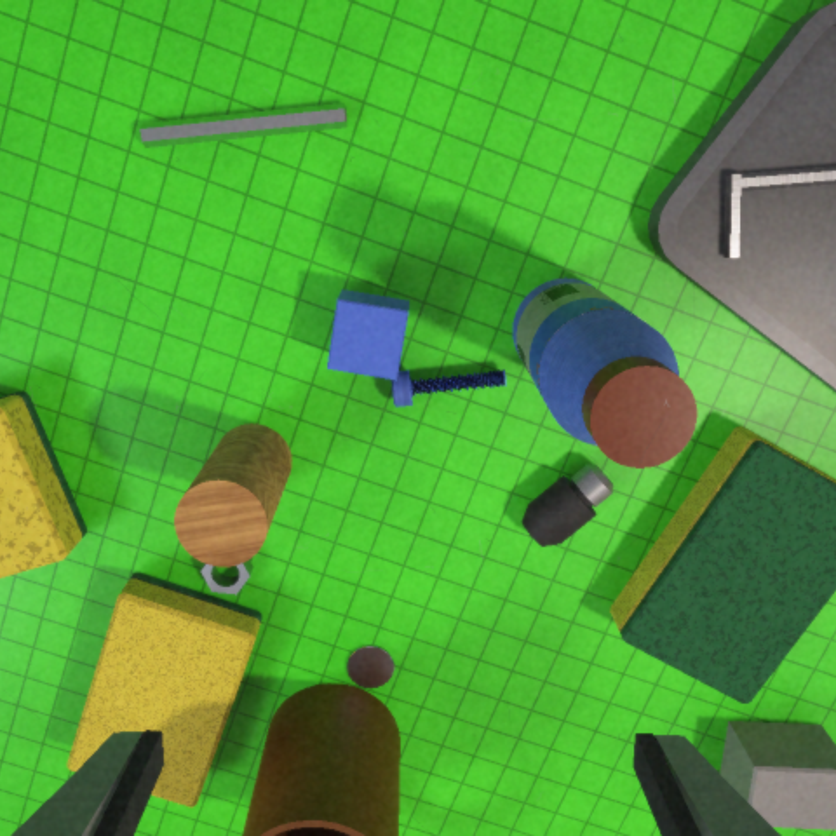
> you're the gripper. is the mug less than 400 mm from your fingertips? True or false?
True
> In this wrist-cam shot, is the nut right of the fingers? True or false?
False
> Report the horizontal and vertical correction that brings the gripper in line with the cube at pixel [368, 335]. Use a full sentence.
The planar move that aligns the end effector with the cube at pixel [368, 335] is 13 mm left and 19 mm up.
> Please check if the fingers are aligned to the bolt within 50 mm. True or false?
True
